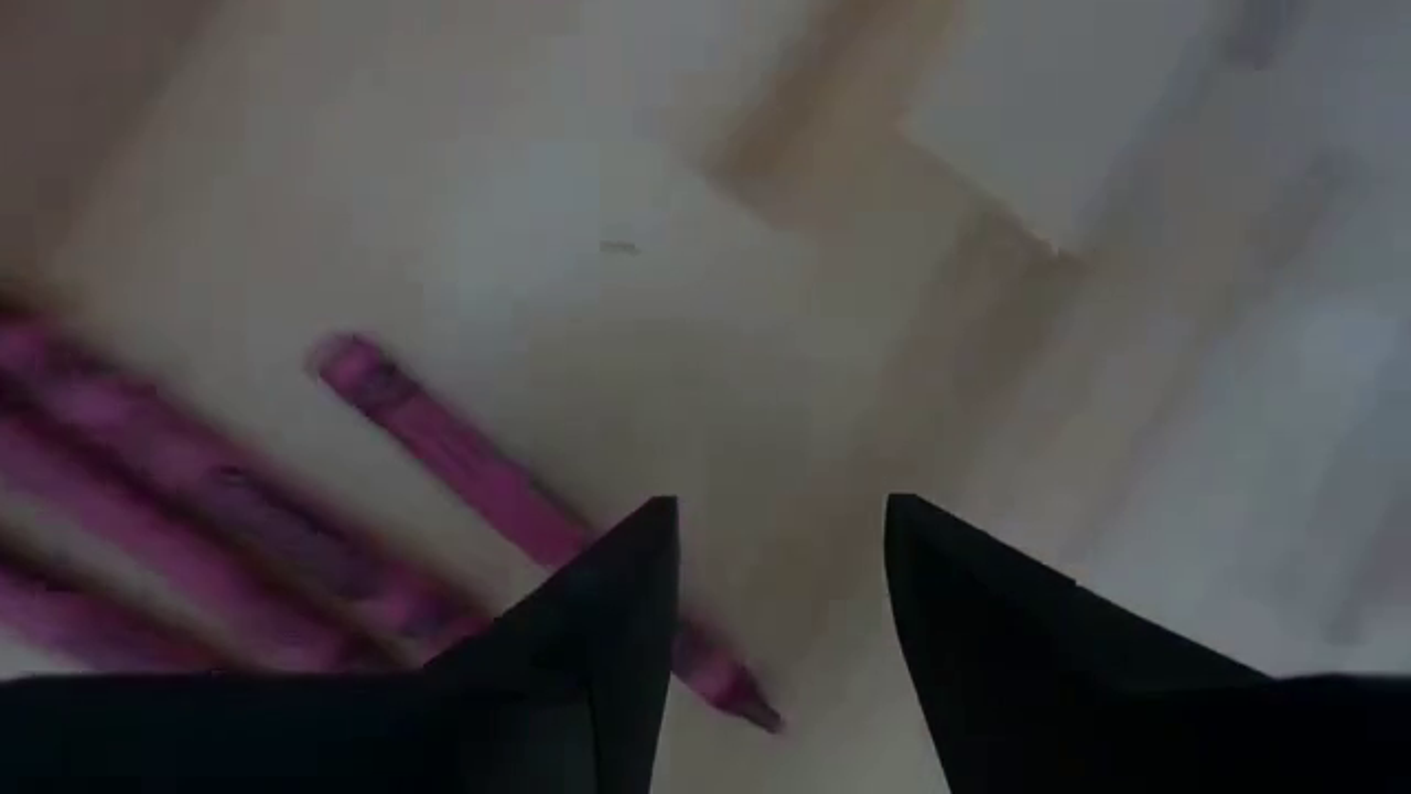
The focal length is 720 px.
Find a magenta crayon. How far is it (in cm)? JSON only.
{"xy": [111, 409], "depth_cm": 9.9}
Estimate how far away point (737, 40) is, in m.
0.116
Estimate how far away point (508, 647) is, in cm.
6.1
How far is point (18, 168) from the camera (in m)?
0.100
